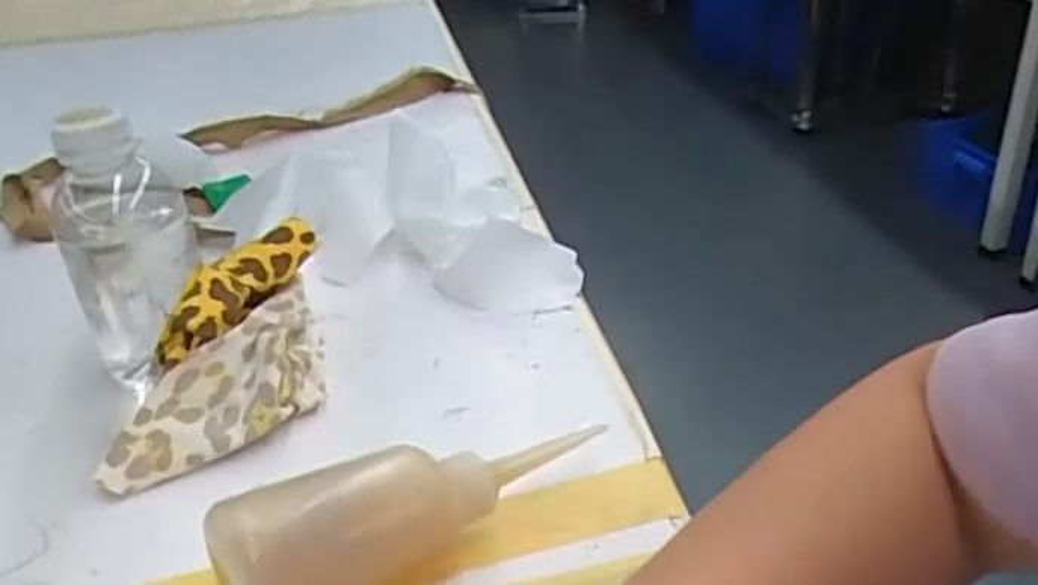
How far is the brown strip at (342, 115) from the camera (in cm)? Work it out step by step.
Opposite edges: (188, 141), (459, 78)
Real size ≈ 27.2 cm
Size in pixels = sqrt((459 - 188)^2 + (141 - 78)^2) = 278 px
Focal length ≈ 940 px
Distance from the camera = focal length * real size / size in pixels = 940 * 27.2 / 278 = 92.0 cm
